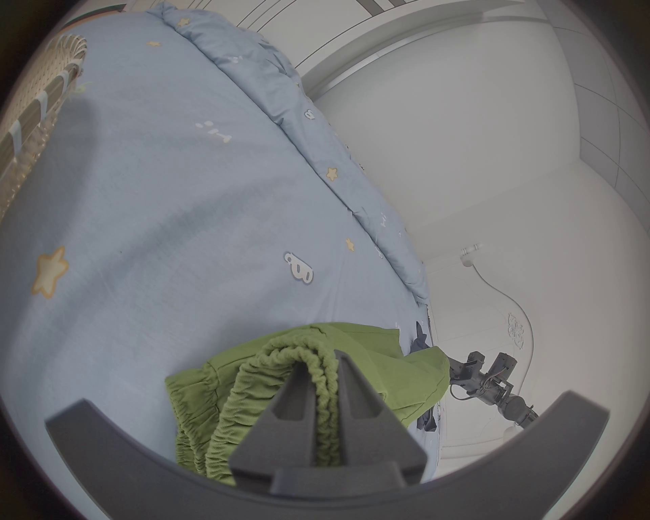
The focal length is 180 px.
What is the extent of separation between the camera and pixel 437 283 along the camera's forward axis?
1.202m

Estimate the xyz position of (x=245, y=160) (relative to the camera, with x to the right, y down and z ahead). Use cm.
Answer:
(-10.9, -13.9, 21.2)

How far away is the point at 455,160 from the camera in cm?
113.6

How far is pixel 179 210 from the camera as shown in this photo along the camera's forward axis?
0.403 feet

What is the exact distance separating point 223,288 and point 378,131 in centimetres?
149.0

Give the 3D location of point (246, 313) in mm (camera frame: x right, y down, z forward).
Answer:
(-71, 49, 148)

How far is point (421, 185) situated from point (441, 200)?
11.14 inches

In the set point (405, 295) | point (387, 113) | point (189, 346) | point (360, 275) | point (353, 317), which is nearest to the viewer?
point (189, 346)

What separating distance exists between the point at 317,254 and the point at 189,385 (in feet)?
0.754

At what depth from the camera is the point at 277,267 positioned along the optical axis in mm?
198

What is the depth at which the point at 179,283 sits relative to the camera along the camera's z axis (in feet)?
0.357

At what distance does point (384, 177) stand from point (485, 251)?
104.0 centimetres

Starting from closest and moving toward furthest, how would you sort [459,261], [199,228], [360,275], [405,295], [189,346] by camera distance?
1. [189,346]
2. [199,228]
3. [360,275]
4. [405,295]
5. [459,261]

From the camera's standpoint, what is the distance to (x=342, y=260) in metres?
0.341

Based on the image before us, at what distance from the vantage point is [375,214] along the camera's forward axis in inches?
20.82

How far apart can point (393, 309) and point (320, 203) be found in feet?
1.248

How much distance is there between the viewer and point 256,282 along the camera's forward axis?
0.168m

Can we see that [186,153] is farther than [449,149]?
No

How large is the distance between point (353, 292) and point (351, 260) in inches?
2.86

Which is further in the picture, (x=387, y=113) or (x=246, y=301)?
(x=387, y=113)

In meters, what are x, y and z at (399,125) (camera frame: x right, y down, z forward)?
(0.559, -1.006, 1.052)

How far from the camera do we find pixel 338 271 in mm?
311

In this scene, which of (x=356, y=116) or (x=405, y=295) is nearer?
(x=405, y=295)
